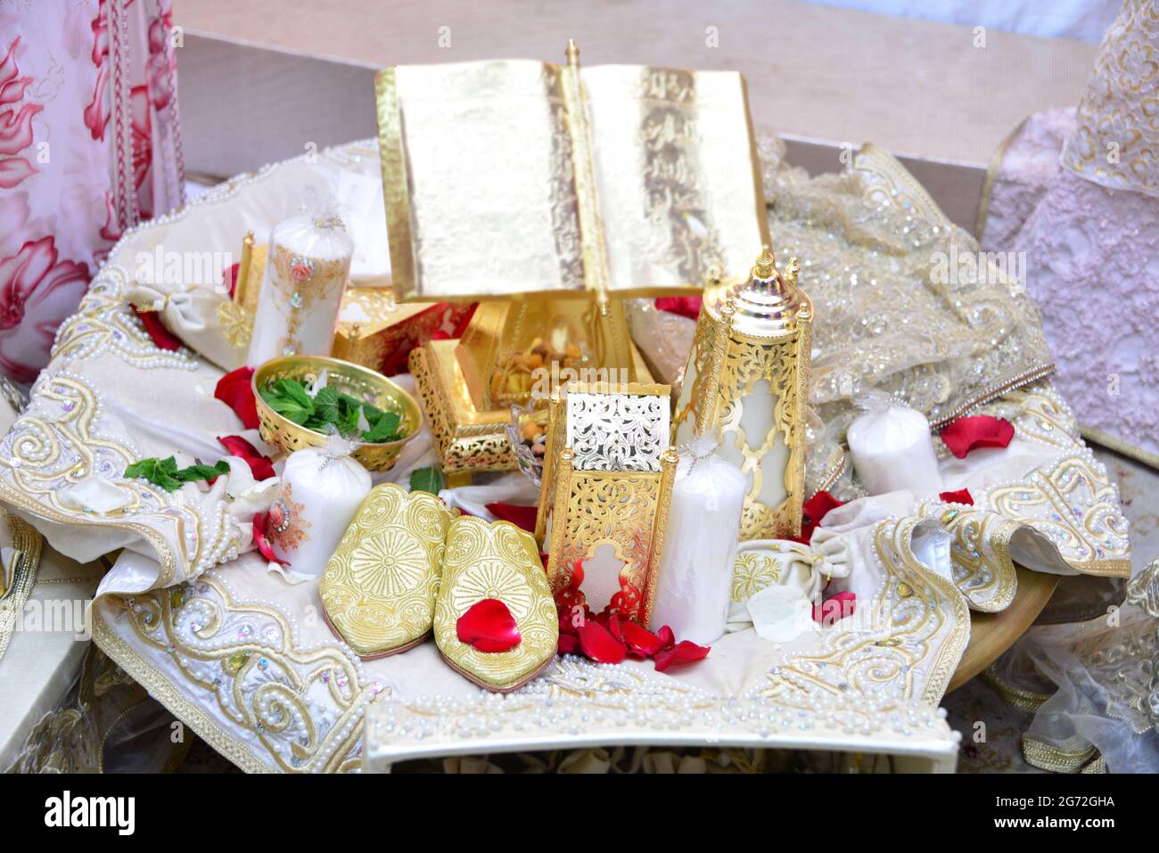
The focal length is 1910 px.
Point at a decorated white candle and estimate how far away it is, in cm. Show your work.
Position in the image: (699, 545)
Edge pixels: (687, 637), (713, 440)
Size in the image = sqrt((713 - 687)^2 + (637 - 440)^2) = 199 px
True size: about 15.7 cm
Distance = focal length * true size / size in the image = 1910 * 15.7 / 199 = 150.7 cm
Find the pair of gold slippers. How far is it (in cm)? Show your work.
Position in the image: (441, 587)
Edge pixels: (340, 546), (557, 639)
Size in the image = sqrt((557 - 340)^2 + (639 - 546)^2) = 236 px
True size: about 18.7 cm
Distance = focal length * true size / size in the image = 1910 * 18.7 / 236 = 151.3 cm
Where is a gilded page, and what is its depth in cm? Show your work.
Position in the image: (479, 181)
Edge pixels: (456, 65), (502, 294)
Size in the image = sqrt((502 - 456)^2 + (294 - 65)^2) = 234 px
True size: about 19.2 cm
Distance = focal length * true size / size in the image = 1910 * 19.2 / 234 = 156.7 cm
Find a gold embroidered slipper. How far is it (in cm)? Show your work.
Position in the image: (495, 606)
Edge pixels: (479, 518), (506, 692)
Size in the image = sqrt((506 - 479)^2 + (692 - 518)^2) = 176 px
True size: about 13.8 cm
Distance = focal length * true size / size in the image = 1910 * 13.8 / 176 = 149.8 cm
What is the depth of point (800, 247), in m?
1.997
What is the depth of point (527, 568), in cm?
152.3
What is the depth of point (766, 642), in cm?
154.6
